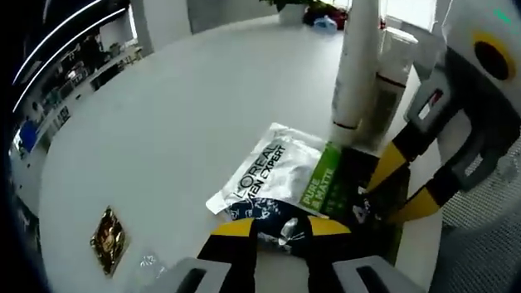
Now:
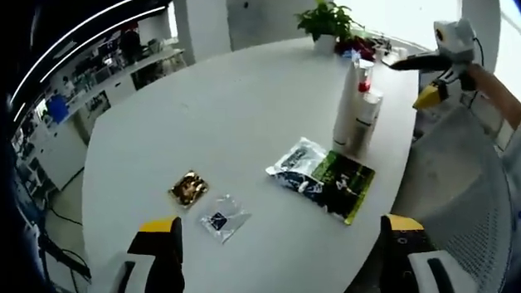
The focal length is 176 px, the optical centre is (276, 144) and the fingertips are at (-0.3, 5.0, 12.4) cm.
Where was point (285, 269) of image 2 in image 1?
out of view
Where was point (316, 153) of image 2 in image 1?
[303, 150]
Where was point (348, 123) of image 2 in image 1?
[363, 85]
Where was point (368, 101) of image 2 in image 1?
[399, 40]
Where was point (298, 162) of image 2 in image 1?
[270, 175]
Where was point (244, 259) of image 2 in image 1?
out of view
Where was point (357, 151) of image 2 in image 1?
[377, 137]
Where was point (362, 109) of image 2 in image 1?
[391, 57]
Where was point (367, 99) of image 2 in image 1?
[395, 37]
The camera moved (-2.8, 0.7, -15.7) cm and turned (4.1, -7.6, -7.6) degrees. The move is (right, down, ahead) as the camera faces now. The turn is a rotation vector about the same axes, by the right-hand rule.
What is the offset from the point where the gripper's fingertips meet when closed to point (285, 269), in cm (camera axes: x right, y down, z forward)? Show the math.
Same point in image 1: out of view, so can't triangulate
Estimated depth ≈ 17.8 cm
Right of the camera ≈ 1.1 cm
Down from the camera ≈ 15.5 cm
Offset = (right, down, depth) - fingertips = (1.1, 15.5, 17.8) - (-0.3, 5.0, 12.4) = (1.4, 10.5, 5.4) cm
Between the fingers? no
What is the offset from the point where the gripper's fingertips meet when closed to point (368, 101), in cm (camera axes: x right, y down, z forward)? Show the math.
Same point in image 1: (399, 40)
Lens distortion: too large to triangulate
Estimated depth ≈ 23.9 cm
Right of the camera ≈ 14.2 cm
Down from the camera ≈ -6.5 cm
Offset = (right, down, depth) - fingertips = (14.2, -6.5, 23.9) - (-0.3, 5.0, 12.4) = (14.5, -11.5, 11.5) cm
Between the fingers? no
